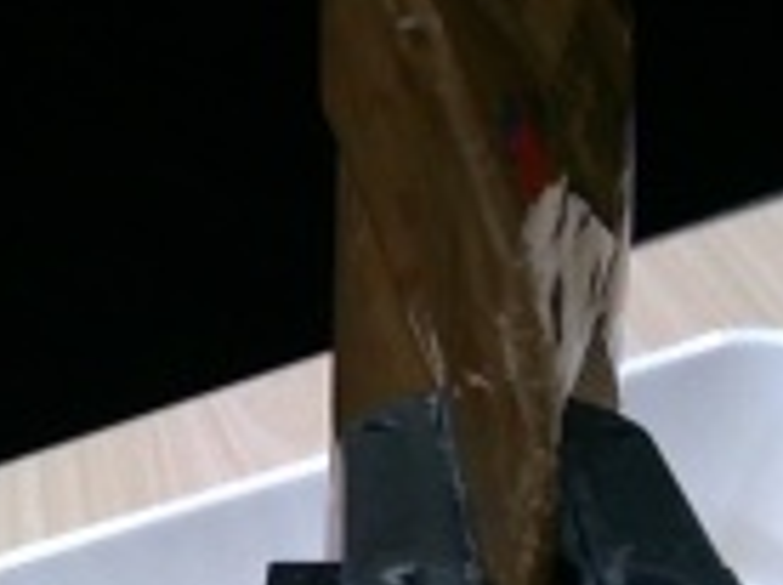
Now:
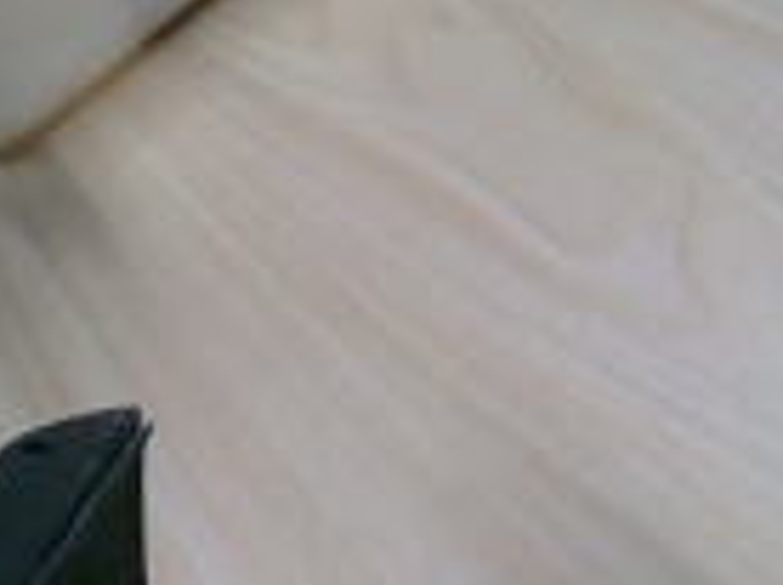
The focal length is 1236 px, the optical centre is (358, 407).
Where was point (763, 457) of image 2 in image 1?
out of view
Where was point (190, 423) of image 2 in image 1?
out of view
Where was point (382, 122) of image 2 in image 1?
out of view
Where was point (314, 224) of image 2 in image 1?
out of view
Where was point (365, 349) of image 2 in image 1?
out of view
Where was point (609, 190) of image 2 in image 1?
out of view
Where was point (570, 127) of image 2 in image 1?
out of view
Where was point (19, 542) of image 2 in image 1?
on the gripper
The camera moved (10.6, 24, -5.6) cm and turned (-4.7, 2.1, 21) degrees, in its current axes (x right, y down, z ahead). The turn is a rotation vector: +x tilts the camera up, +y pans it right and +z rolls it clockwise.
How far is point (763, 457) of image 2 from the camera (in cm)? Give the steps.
Match in image 1: out of view, so can't triangulate
Estimated depth ≈ 18.7 cm
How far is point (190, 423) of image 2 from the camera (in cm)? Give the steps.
Match in image 1: out of view, so can't triangulate
Estimated depth ≈ 25.1 cm
